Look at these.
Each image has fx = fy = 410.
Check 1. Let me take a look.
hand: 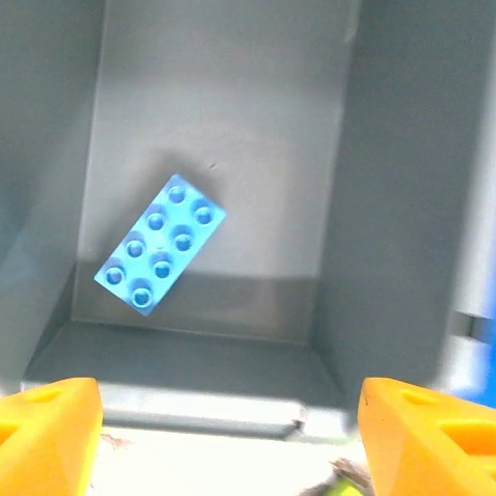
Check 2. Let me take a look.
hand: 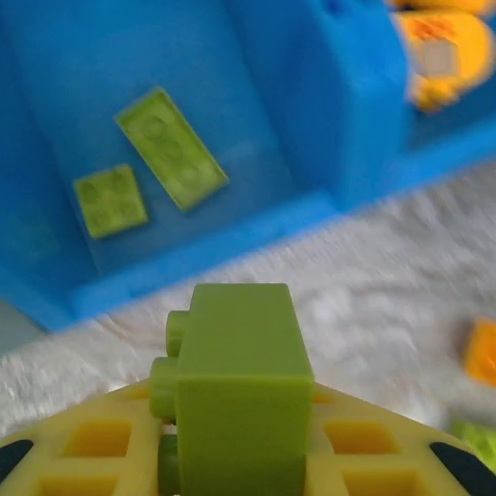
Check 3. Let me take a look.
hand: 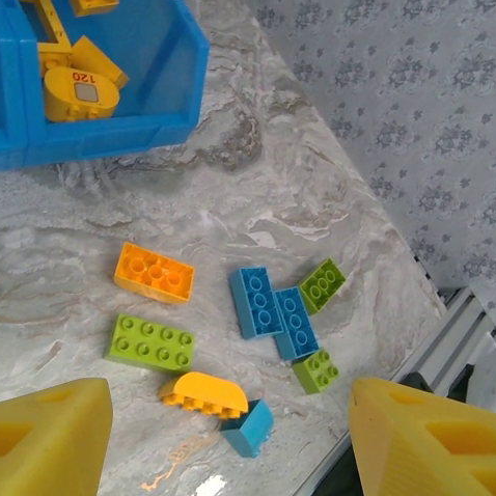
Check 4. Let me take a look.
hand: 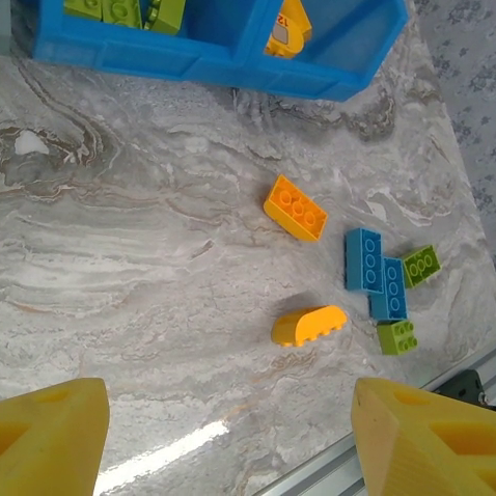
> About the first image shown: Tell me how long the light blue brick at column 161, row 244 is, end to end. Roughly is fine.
0.06 m.
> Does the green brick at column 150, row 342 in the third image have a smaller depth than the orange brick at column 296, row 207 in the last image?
Yes.
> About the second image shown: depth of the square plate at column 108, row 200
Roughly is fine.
0.22 m.
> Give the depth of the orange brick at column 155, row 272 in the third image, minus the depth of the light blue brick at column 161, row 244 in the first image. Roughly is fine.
0.14 m.
